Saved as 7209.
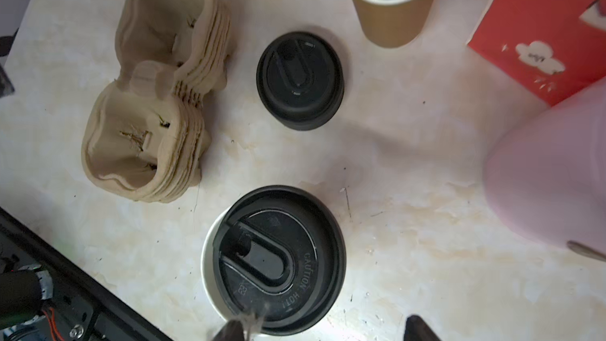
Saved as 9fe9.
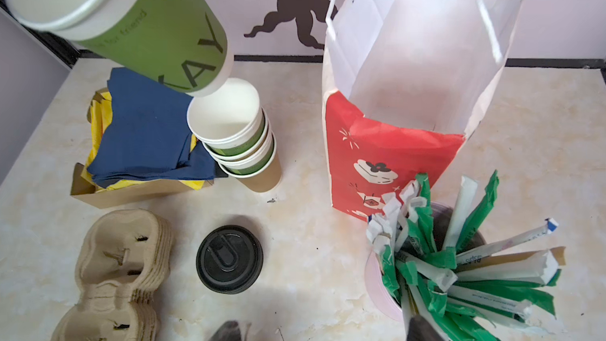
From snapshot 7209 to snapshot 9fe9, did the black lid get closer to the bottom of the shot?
Yes.
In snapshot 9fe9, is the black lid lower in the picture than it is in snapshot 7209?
Yes.
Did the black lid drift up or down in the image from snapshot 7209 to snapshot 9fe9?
Down.
